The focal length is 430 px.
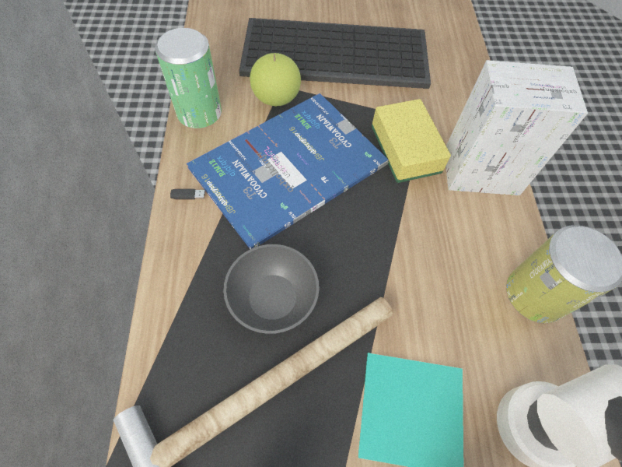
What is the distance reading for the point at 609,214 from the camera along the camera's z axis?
65.28 inches

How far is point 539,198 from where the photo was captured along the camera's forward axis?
5.515 feet

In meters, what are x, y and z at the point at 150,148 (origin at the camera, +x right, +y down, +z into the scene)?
(-0.640, -0.339, 1.727)

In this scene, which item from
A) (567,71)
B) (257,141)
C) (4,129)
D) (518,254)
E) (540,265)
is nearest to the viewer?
(540,265)

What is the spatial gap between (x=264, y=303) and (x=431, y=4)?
641mm

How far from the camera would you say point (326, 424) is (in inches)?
17.70

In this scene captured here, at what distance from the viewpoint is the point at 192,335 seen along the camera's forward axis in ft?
1.604

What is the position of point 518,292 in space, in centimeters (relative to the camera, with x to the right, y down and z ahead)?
(23.8, 6.7, 49.8)

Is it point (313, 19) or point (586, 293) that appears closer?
point (586, 293)

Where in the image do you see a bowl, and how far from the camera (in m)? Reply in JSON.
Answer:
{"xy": [270, 289], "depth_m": 0.514}

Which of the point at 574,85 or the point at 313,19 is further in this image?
the point at 313,19

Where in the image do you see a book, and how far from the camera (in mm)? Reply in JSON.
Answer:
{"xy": [285, 169], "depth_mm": 592}

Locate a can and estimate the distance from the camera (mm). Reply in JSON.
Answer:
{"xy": [190, 76], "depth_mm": 547}

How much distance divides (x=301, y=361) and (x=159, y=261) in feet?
0.707

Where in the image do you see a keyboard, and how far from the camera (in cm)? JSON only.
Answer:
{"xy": [341, 51], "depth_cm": 70.4}

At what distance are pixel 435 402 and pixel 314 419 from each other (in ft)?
0.427

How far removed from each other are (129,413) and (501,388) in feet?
1.274

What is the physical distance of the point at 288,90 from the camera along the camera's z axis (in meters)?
0.617

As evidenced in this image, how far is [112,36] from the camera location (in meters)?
2.034

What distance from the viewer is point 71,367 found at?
91.8 cm

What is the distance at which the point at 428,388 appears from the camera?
46.8cm
